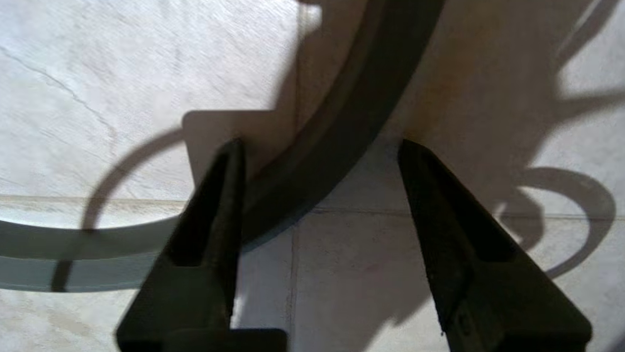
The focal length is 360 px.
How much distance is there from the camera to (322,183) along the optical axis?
0.405ft

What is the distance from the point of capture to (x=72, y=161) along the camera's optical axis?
125mm

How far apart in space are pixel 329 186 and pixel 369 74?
4.1cm

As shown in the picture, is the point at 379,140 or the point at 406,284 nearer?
the point at 379,140

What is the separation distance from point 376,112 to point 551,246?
109mm

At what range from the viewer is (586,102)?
0.117 m

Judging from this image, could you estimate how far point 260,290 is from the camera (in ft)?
0.569

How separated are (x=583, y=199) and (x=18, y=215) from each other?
0.739 ft

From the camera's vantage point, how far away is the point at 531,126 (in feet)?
0.406

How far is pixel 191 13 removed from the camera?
9.8cm

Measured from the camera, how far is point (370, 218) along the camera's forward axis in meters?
0.148

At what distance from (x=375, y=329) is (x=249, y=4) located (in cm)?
17.0

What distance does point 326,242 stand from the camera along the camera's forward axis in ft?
0.509

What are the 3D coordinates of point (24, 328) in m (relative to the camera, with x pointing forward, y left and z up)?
(0.185, 0.154, -0.081)

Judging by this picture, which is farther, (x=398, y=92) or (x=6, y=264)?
(x=6, y=264)

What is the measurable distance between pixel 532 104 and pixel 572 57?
1.7cm

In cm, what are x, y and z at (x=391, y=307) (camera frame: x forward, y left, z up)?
(18.4, -3.9, -6.6)

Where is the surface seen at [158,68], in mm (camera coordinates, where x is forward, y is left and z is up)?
(106, 47, 32)

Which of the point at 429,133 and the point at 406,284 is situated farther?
the point at 406,284

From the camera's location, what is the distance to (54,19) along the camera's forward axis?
9.7 cm

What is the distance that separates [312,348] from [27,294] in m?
0.149
